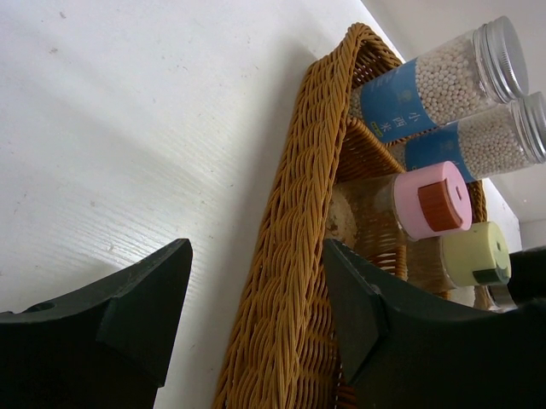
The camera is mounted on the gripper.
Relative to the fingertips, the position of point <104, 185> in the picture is higher.
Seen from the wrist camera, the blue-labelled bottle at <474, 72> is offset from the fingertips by 14.8 cm right.
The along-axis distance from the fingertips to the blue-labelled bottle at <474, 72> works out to 13.5 cm.
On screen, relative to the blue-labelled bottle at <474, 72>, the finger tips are lower.
